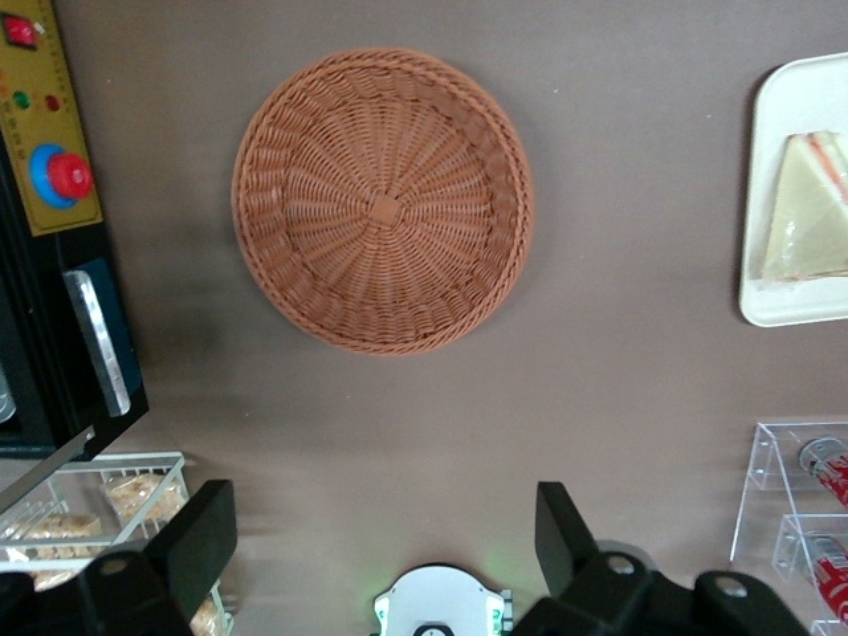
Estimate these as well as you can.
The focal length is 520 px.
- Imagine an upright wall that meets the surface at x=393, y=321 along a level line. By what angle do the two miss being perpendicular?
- 52 degrees
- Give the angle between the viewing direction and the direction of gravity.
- 21 degrees
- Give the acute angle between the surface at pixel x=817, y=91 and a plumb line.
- 89 degrees
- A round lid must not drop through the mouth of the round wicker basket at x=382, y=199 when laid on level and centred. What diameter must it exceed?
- 27.4 centimetres
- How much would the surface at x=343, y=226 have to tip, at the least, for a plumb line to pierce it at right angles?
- 3 degrees
